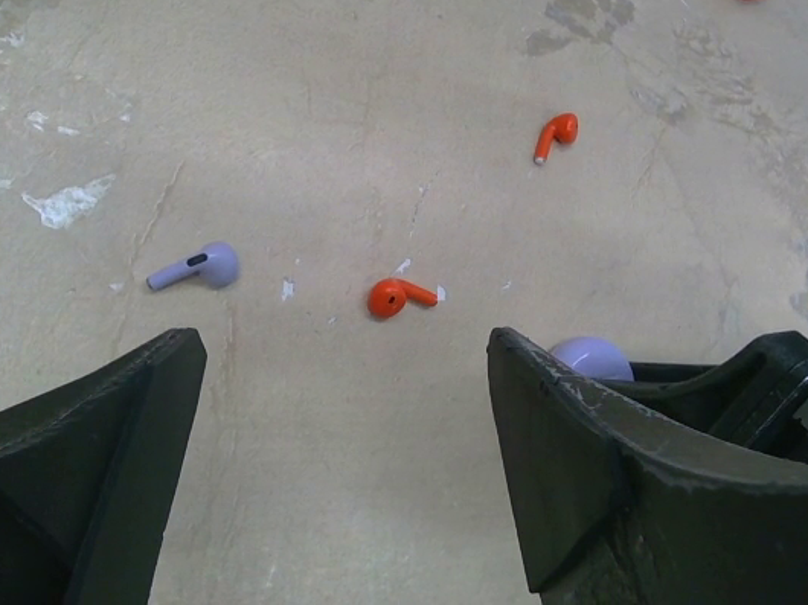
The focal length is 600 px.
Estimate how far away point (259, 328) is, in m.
0.23
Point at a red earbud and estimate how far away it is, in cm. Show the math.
Location: (563, 128)
Opposite edges: (536, 150), (576, 120)
Size in the image = √((576 - 536)² + (150 - 120)²) = 50 px
Actual size ≈ 2.6 cm
Distance = focal length · actual size / size in the image = 600 · 2.6 / 50 = 31.2 cm
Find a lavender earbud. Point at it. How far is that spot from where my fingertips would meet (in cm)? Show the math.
Where the fingertips would meet: at (339, 344), depth ≈ 14.8 cm
Lavender earbud: at (217, 262), depth ≈ 21.8 cm
Forward = object depth - fingertip depth = 21.8 - 14.8 = 7.0 cm
Right of the fingertips ≈ -4.9 cm
Down from the fingertips ≈ -1.8 cm
Distance = √(forward² + right² + down²) = √(7.0² + (-4.9)² + (-1.8)²) = 8.7 cm
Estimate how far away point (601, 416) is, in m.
0.09
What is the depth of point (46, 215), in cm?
21.0
